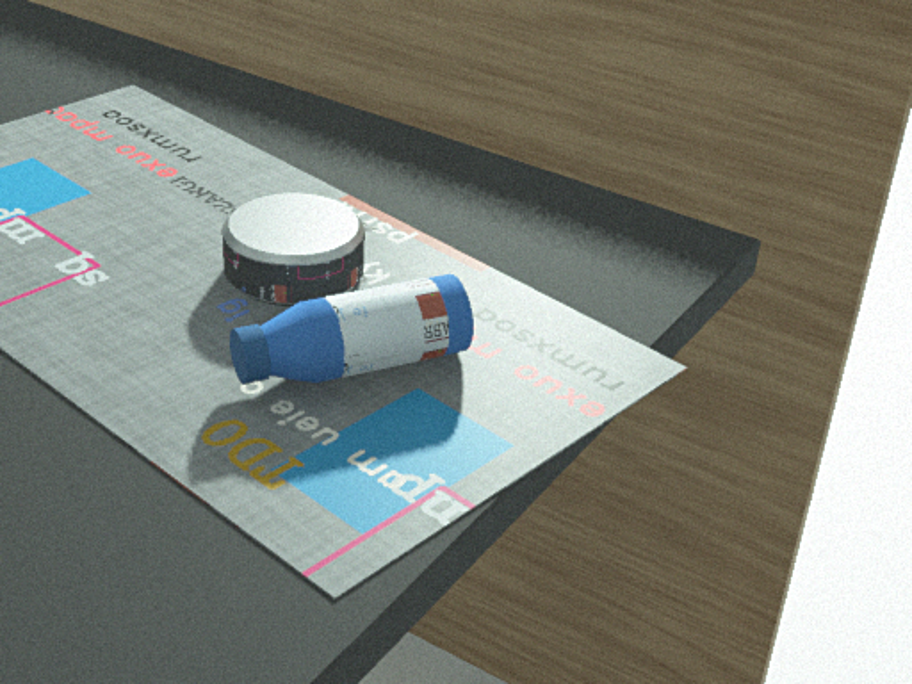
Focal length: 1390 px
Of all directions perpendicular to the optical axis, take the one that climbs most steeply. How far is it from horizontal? 57°
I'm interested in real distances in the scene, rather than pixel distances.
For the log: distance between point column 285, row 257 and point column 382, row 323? 9.1 cm
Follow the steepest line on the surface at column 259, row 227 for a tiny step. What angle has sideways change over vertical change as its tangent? 90°
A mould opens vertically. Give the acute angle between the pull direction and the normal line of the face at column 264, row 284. 90°
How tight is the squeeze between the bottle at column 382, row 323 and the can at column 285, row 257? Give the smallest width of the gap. 4.2 cm
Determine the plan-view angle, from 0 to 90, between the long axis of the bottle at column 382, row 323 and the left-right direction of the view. 25°
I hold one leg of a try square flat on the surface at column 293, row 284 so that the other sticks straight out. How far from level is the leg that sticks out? 0°
